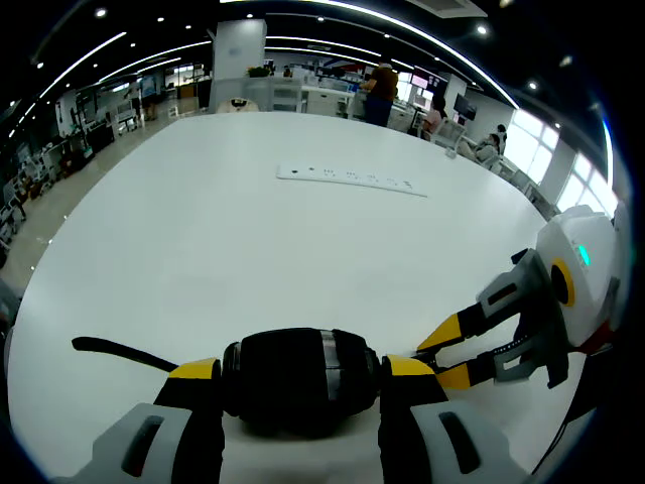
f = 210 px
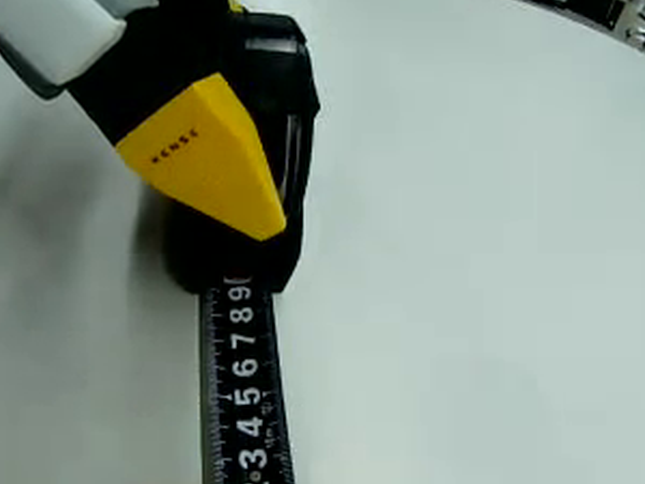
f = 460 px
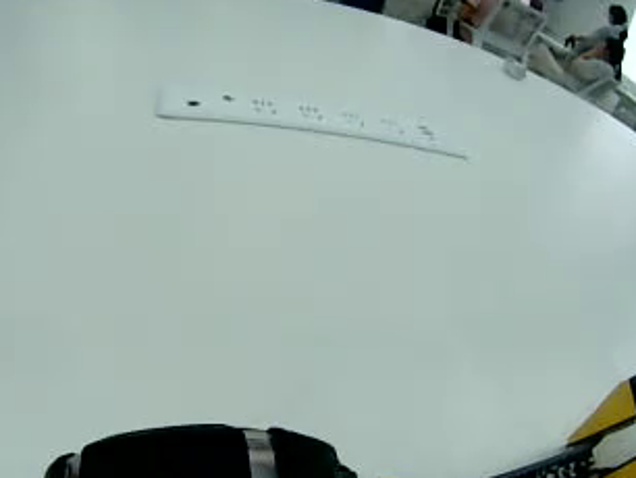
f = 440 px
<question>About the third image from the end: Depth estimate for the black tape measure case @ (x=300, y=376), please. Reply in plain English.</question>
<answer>Depth: 7.9 cm.</answer>
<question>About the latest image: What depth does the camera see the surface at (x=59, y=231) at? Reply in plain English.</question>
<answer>21.0 cm from the camera.</answer>
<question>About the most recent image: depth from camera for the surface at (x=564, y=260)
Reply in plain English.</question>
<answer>Roughly 35.3 cm.</answer>
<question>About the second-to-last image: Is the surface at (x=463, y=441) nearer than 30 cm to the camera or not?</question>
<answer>yes</answer>
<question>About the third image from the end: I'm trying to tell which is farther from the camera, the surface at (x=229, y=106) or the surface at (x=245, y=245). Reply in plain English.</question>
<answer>The surface at (x=229, y=106) lies farther out.</answer>
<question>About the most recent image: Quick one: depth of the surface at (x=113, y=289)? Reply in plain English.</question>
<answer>Its depth is about 19.4 cm.</answer>
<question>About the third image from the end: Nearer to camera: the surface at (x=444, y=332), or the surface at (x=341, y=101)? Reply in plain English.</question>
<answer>Going with the surface at (x=444, y=332).</answer>
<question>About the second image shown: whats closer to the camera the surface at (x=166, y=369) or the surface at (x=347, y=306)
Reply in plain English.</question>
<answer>Looks like the surface at (x=166, y=369).</answer>
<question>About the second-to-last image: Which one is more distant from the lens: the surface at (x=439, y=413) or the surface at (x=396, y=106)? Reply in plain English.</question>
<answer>The surface at (x=396, y=106) is further away.</answer>
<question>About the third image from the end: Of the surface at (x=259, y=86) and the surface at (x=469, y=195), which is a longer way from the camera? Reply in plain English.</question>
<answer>I think the surface at (x=259, y=86).</answer>
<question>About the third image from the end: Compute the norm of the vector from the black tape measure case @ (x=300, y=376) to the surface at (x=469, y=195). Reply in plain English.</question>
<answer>Approximately 63.9 cm.</answer>
